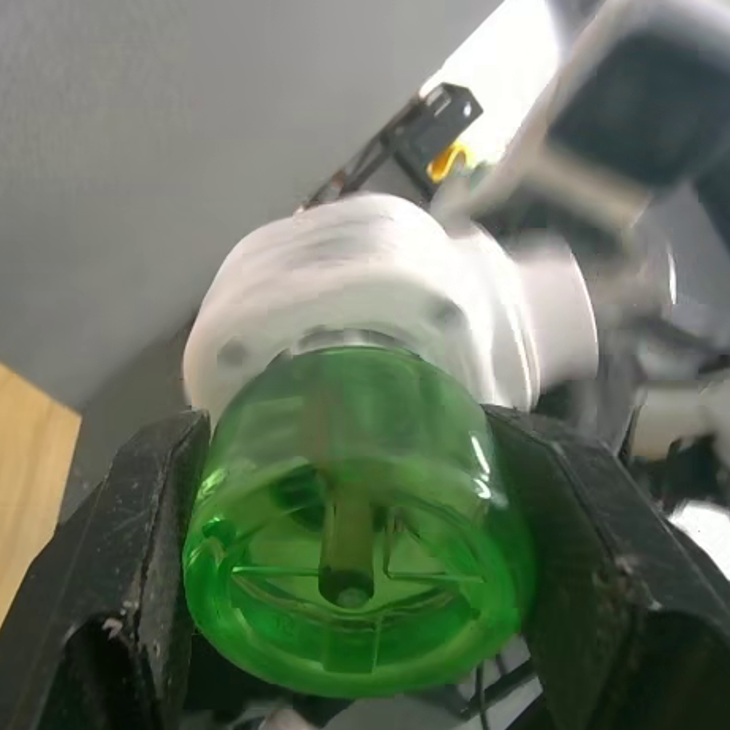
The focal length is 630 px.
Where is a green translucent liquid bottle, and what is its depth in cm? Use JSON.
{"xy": [358, 550], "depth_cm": 7.6}
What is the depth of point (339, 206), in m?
0.132
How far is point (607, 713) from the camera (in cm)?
6.3
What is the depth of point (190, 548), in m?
0.077
